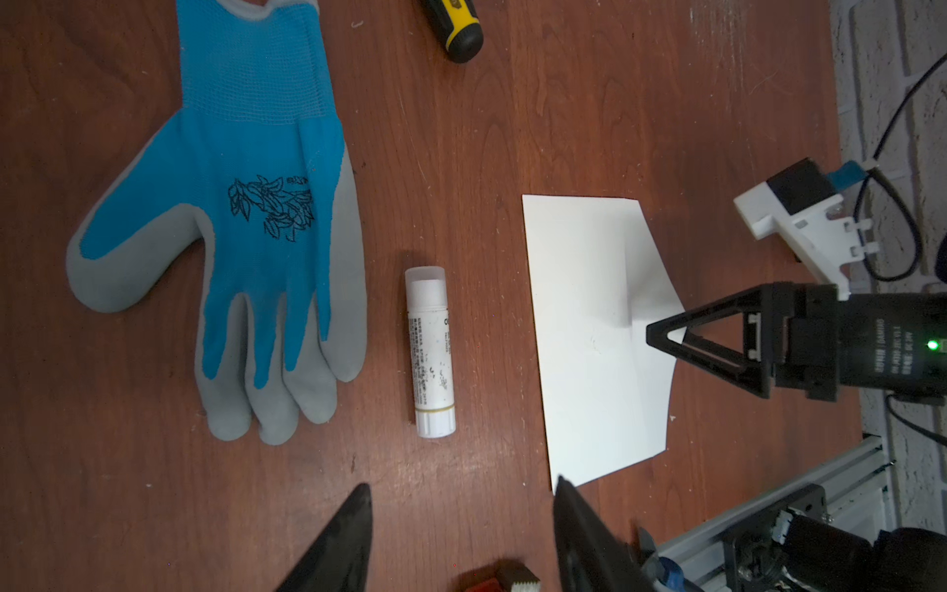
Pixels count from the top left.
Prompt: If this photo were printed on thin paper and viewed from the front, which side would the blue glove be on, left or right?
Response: Left

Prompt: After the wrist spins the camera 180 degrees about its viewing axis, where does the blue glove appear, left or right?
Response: Right

